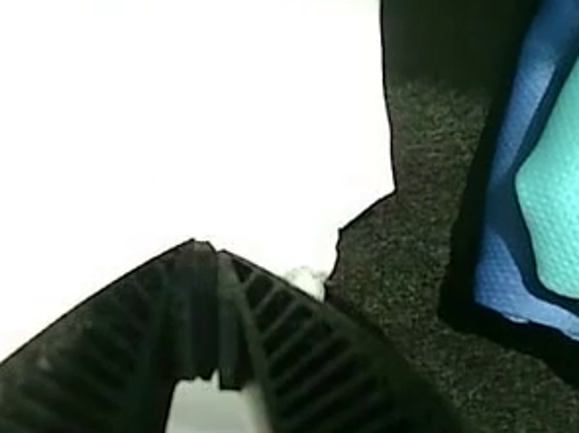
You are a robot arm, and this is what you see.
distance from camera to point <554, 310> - 16.0 cm
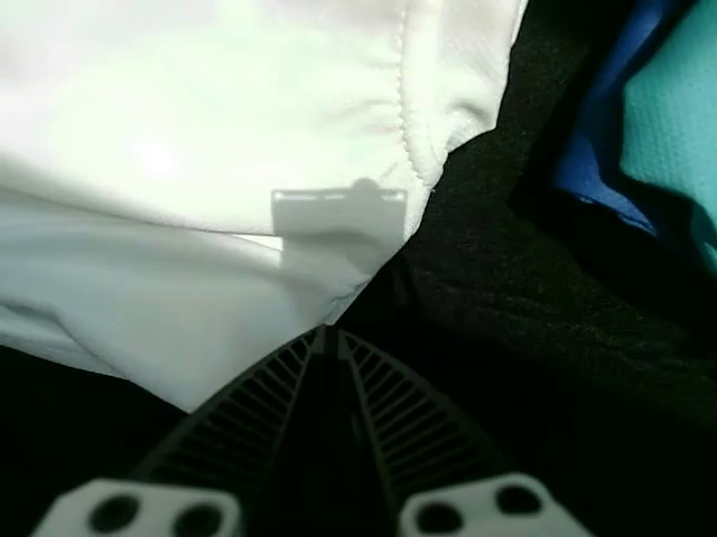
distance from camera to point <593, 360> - 19.5 cm
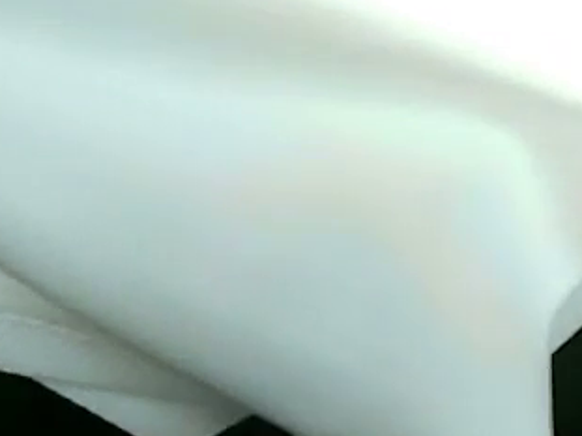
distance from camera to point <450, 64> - 11.3 cm
